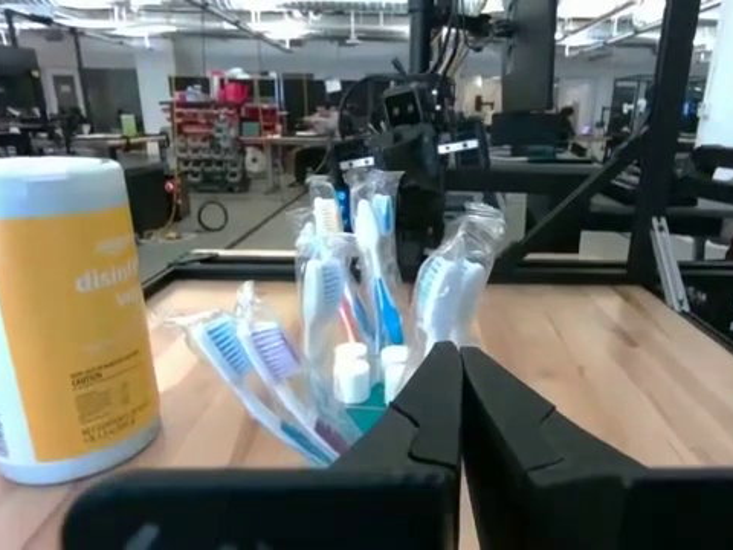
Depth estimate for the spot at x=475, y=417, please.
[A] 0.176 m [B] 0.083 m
B
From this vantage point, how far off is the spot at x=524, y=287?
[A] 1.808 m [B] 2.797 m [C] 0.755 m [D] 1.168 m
C
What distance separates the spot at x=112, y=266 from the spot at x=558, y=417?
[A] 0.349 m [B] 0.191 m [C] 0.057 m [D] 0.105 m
A
